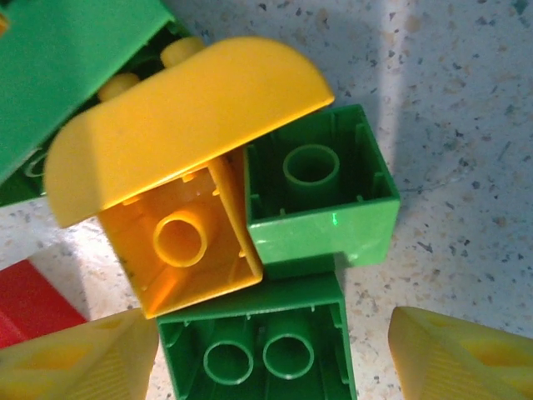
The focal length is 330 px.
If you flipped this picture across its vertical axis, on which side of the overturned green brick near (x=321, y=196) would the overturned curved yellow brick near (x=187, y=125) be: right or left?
right
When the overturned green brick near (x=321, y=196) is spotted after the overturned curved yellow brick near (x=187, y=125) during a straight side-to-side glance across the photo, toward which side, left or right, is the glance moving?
right
